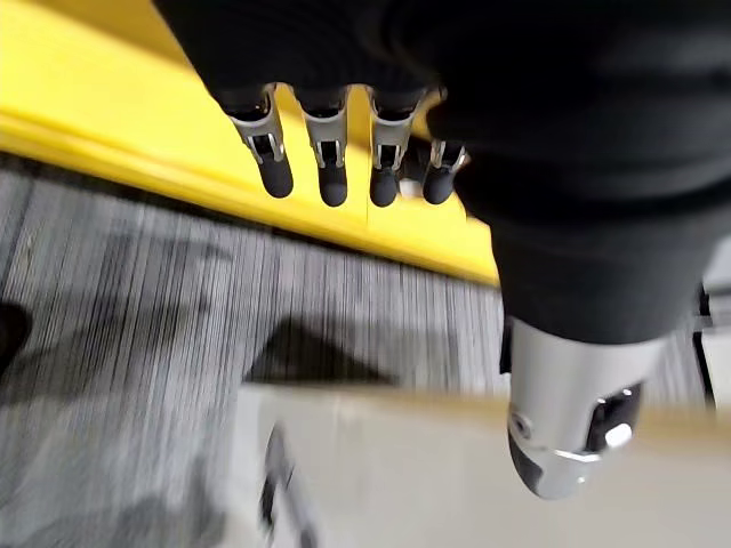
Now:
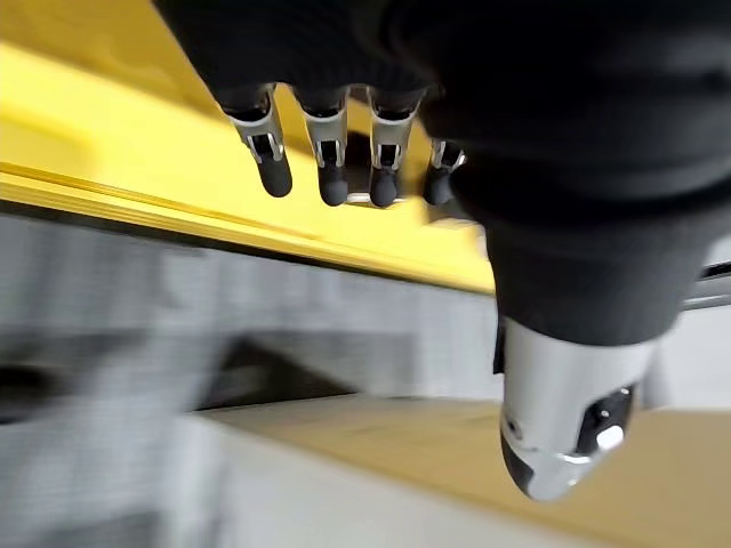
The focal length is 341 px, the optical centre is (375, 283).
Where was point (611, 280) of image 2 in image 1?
on the gripper
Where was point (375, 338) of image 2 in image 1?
[413, 330]
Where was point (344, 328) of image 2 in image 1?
[383, 317]
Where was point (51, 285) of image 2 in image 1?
[120, 258]
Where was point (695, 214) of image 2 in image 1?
on the gripper
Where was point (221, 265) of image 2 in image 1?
[269, 248]
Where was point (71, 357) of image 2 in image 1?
[134, 326]
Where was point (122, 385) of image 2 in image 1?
[179, 355]
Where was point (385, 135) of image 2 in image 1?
on the gripper
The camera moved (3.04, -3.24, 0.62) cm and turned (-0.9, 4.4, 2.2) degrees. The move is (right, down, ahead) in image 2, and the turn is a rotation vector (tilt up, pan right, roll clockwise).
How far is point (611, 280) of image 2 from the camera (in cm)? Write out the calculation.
In image 1: it moves with the camera, so can't triangulate
Depth ≈ 6.0 cm
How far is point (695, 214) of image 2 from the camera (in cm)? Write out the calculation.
In image 1: it moves with the camera, so can't triangulate
Depth ≈ 5.2 cm
